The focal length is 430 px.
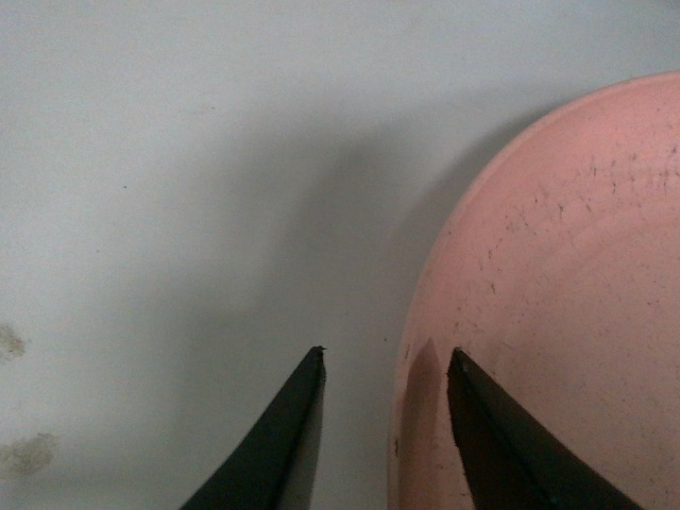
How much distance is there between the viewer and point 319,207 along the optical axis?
0.440ft

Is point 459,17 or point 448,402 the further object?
point 459,17

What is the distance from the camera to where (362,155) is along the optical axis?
0.468ft

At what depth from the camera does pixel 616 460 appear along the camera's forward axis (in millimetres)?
106

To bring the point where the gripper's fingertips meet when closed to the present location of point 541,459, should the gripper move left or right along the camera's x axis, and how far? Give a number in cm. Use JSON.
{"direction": "right", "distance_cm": 2.3}

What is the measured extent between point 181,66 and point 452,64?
0.331ft

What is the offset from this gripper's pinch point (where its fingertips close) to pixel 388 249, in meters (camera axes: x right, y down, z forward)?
(0.006, -0.025, 0.029)

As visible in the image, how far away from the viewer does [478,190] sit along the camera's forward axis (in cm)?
11.2

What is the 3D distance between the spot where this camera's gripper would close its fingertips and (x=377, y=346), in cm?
1.7

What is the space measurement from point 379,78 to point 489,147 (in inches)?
1.87

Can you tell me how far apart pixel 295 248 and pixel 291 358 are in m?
0.03

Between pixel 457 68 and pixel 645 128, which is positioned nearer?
pixel 645 128

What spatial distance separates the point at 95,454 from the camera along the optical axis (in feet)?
0.34

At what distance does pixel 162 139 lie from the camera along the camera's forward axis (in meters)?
0.14

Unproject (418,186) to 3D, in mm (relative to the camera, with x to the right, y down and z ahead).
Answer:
(26, -25, 139)

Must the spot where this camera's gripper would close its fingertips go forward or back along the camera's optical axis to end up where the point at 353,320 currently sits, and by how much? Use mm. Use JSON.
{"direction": "forward", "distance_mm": 19}

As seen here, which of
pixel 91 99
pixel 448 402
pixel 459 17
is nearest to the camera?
pixel 448 402

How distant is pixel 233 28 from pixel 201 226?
0.281 feet

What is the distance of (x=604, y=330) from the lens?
0.387 feet

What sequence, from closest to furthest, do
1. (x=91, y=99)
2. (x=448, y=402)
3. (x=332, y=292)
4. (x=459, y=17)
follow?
(x=448, y=402)
(x=332, y=292)
(x=91, y=99)
(x=459, y=17)

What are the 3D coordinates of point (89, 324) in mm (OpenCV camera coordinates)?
(-69, 17, 116)

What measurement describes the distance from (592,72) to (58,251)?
19.8 cm

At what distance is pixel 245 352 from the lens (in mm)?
116

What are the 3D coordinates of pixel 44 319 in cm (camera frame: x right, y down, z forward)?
(-8.2, 1.6, 11.6)

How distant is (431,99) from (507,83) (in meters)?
0.03

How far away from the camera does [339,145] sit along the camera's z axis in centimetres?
14.4
